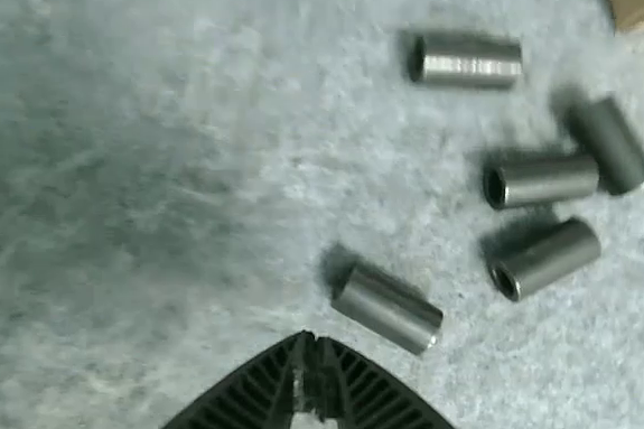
Do you know how wide the smooth dark metal sleeve located at x=565, y=178 is? Report lengths in cm. 1.4
From this vantage point, how far off is the brown cardboard box located at x=642, y=5? Report lengths in cm. 17.8
If I'm looking through this camera, how far away is the smooth dark metal sleeve located at x=565, y=178? Report lengths in cm. 16.8
